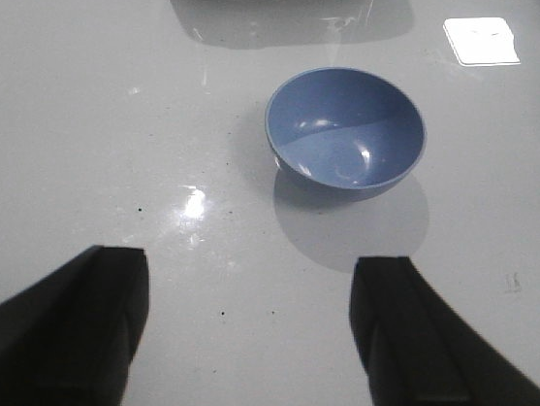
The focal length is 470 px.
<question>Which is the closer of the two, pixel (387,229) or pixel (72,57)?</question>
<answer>pixel (387,229)</answer>
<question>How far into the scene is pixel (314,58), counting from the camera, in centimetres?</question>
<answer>~51.8 cm</answer>
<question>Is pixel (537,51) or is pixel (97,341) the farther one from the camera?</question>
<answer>pixel (537,51)</answer>
